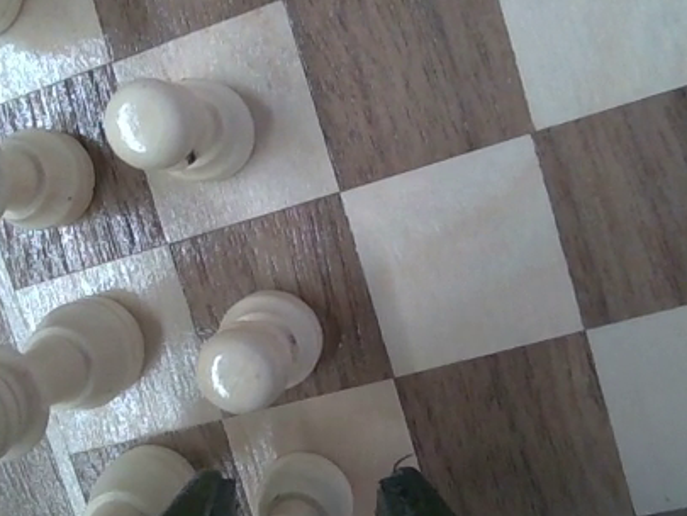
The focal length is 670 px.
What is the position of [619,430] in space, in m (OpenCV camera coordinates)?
(0.042, 0.026, 0.103)

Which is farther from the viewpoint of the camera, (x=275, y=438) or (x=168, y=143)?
(x=275, y=438)

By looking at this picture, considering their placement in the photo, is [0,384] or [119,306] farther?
[119,306]

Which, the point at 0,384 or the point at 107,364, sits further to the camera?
the point at 107,364

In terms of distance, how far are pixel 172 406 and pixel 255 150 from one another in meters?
0.04

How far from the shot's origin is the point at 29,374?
0.264ft

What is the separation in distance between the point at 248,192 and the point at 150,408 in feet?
0.13

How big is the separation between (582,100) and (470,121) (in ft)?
0.05

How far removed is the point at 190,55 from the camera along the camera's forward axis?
0.10 meters

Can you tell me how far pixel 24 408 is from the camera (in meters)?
0.08

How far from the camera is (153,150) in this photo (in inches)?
3.12

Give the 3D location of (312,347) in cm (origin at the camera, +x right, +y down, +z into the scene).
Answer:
(-0.5, 1.4, 10.2)

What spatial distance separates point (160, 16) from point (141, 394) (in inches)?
2.46

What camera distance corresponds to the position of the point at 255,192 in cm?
10.5

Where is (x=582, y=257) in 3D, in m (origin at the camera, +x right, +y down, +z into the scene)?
(0.035, 0.000, 0.101)

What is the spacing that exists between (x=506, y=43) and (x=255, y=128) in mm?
39

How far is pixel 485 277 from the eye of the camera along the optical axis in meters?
0.10

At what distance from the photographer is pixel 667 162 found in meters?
0.10

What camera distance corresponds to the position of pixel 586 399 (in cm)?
10.3

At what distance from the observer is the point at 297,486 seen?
4.04 inches
